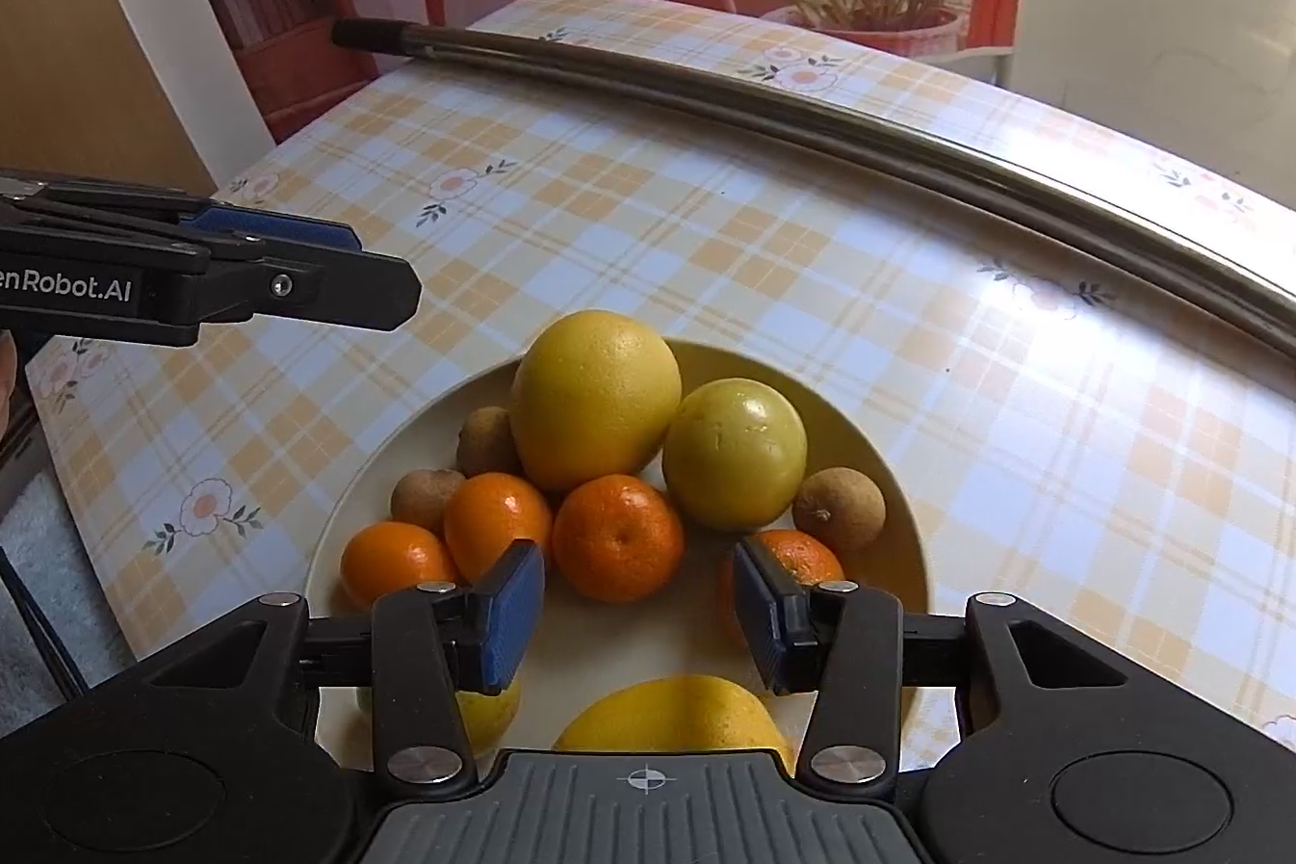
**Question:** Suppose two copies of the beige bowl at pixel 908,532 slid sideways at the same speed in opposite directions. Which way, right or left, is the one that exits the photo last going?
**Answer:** Left

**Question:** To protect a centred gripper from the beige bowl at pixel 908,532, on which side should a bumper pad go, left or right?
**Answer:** Right

